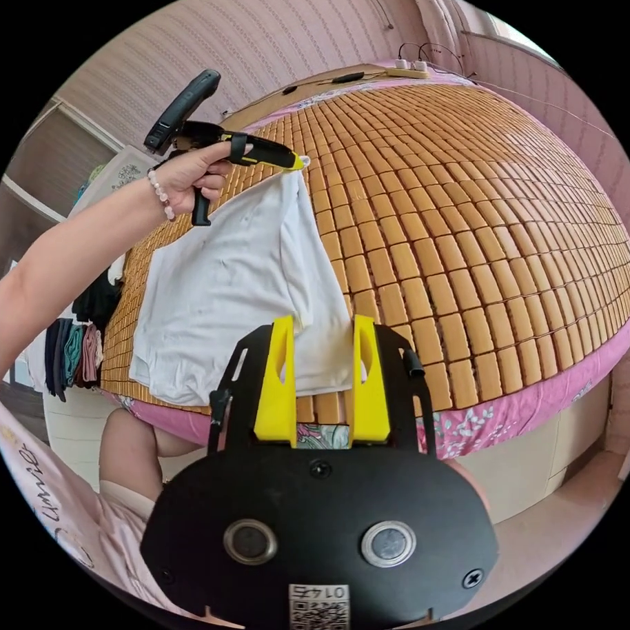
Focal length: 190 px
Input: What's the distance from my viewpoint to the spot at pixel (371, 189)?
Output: 8.5in
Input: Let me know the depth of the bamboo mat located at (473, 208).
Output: 6.1in
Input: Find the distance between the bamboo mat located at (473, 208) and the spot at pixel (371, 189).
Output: 5.0in
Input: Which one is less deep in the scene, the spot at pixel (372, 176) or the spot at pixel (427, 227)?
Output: the spot at pixel (427, 227)
